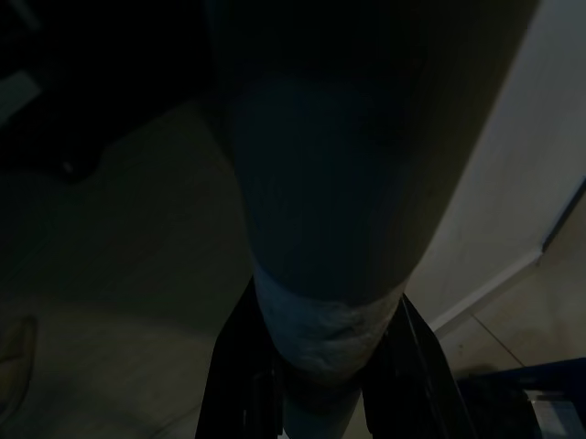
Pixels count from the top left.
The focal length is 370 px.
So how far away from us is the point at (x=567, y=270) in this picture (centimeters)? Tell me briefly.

The distance between the lens and the point at (x=567, y=270) is 80.0 cm.

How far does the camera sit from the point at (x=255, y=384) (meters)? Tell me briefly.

The camera sees the point at (x=255, y=384) at a depth of 0.062 m.

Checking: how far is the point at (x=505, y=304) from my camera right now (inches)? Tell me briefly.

The camera is separated from the point at (x=505, y=304) by 31.0 in.

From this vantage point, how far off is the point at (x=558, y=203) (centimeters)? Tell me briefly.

From the lens, the point at (x=558, y=203) is about 63.6 cm away.

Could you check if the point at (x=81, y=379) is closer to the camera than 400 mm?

no

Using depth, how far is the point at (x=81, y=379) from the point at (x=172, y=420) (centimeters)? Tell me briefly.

Between the point at (x=81, y=379) and the point at (x=172, y=420), the distance is 27.3 cm.

